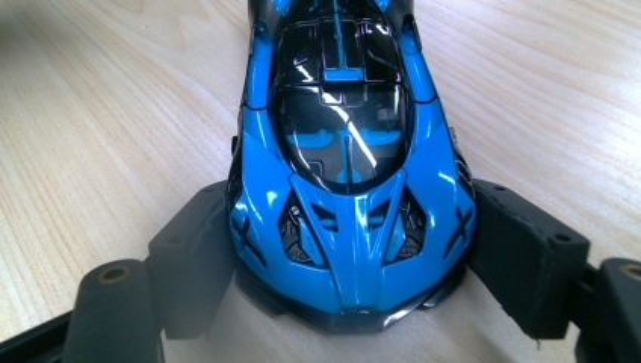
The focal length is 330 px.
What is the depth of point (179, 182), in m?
0.12
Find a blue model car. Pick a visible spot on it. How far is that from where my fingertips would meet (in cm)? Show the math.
Where the fingertips would meet: at (345, 200), depth ≈ 11.2 cm
Blue model car: at (349, 194), depth ≈ 7.4 cm
Ahead = object depth - fingertip depth = 7.4 - 11.2 = -3.8 cm
Right of the fingertips ≈ -0.2 cm
Down from the fingertips ≈ -0.4 cm
Straight-line distance = sqrt(ahead^2 + right^2 + down^2) = sqrt((-3.8)^2 + (-0.2)^2 + (-0.4)^2) = 3.8 cm
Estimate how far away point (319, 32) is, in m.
0.09
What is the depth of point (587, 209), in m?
0.11
